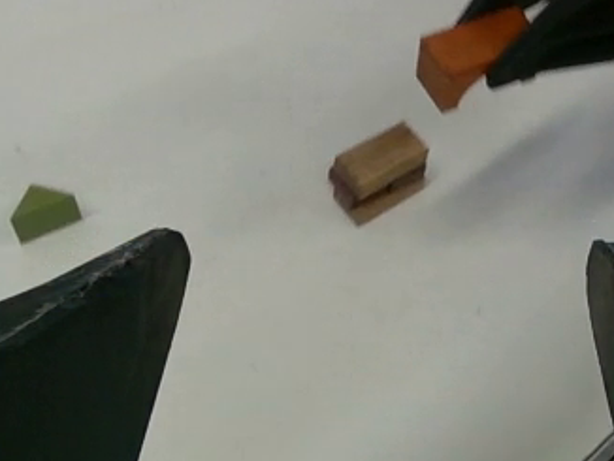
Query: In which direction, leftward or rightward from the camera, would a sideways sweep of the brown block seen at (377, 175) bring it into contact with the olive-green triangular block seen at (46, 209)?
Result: Leftward.
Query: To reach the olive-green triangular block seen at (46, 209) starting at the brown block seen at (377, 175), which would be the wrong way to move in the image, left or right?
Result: Right.
